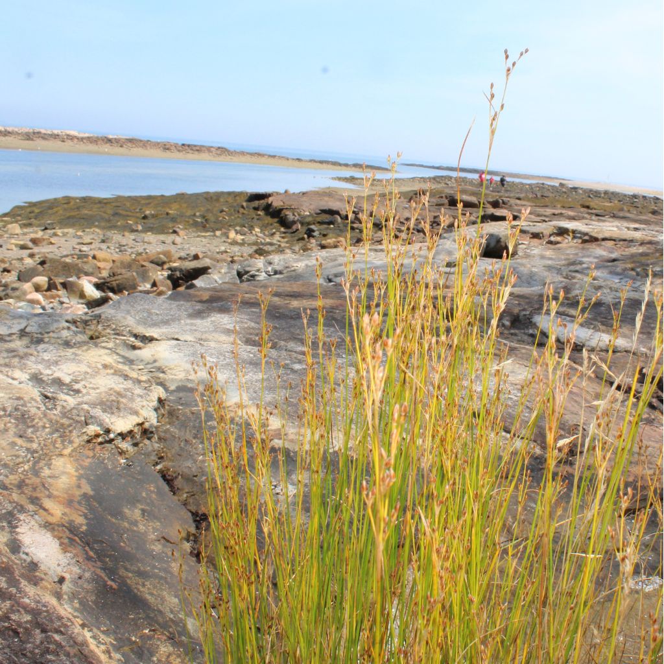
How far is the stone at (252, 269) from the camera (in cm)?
673.0
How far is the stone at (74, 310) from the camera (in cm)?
623.4
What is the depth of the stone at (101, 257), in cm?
955.5
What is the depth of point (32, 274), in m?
7.805
